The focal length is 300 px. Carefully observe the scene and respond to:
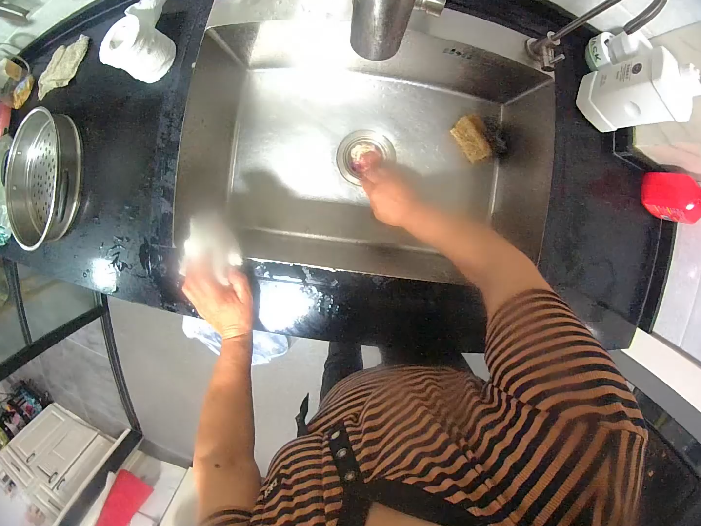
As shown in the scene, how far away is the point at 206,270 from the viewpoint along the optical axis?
1.184 ft

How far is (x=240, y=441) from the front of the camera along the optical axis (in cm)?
30.3

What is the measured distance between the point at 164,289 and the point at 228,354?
16.6 centimetres

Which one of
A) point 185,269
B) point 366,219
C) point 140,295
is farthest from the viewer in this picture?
point 366,219

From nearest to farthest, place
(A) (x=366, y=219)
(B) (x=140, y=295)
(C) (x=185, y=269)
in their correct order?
1. (C) (x=185, y=269)
2. (B) (x=140, y=295)
3. (A) (x=366, y=219)

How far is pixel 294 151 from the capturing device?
58.6cm

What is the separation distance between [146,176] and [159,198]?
0.147 ft

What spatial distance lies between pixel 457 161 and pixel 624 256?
394 mm

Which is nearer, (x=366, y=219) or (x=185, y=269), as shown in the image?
(x=185, y=269)

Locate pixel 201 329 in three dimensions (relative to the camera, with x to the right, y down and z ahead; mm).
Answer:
(-276, 124, 503)

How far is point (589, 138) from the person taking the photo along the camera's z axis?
1.141 feet

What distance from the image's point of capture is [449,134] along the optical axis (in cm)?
51.7

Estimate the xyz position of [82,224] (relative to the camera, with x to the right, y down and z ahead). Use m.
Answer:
(-0.503, -0.070, 0.395)

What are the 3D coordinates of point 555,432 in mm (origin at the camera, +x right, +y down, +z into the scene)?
(124, 103, 128)

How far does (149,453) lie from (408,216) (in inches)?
78.08

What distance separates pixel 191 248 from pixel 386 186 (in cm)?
32.3

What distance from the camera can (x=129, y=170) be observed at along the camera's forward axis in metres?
0.369

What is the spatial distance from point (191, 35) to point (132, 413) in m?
1.938

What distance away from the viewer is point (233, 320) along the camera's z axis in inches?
14.74

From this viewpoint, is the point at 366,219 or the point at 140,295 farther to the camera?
the point at 366,219

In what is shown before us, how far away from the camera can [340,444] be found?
0.244 metres

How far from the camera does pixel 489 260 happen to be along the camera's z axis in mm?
327
